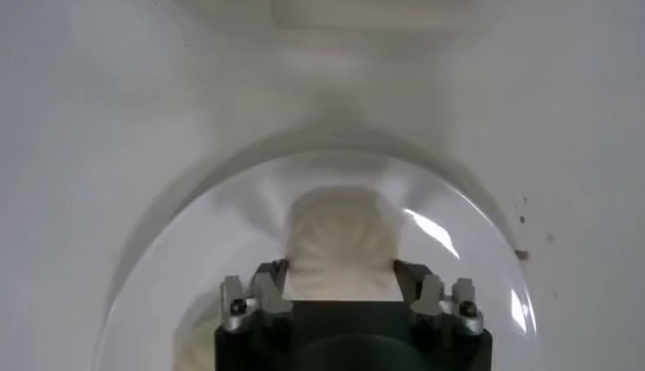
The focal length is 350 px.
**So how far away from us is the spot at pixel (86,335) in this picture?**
9.3 inches

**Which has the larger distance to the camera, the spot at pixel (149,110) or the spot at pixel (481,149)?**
the spot at pixel (481,149)

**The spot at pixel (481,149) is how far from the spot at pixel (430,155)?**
1.8 inches

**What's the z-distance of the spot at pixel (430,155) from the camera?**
10.9 inches

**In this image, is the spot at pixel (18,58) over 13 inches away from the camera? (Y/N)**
N

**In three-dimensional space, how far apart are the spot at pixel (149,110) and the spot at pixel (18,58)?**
3.4 inches

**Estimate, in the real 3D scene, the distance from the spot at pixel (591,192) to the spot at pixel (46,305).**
16.9 inches

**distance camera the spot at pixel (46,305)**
9.1 inches

